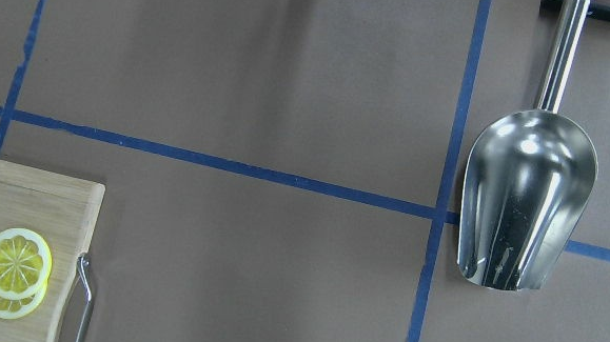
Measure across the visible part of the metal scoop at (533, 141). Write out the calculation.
Real span ≈ 8.3 cm
Opposite edges: (492, 125), (596, 166)
Span in the image = √((596 − 492)² + (166 − 125)²) = 112 px
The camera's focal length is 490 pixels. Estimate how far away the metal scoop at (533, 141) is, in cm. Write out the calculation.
Distance from the camera = focal length × real span / span in the image = 490 × 8.3 / 112 = 36.3 cm
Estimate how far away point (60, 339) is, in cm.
41.7
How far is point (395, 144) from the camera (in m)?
0.427
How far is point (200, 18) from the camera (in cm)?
45.2
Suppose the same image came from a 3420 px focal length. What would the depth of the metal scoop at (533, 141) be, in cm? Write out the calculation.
Distance from the camera = focal length × real span / span in the image = 3420 × 8.3 / 112 = 253.4 cm
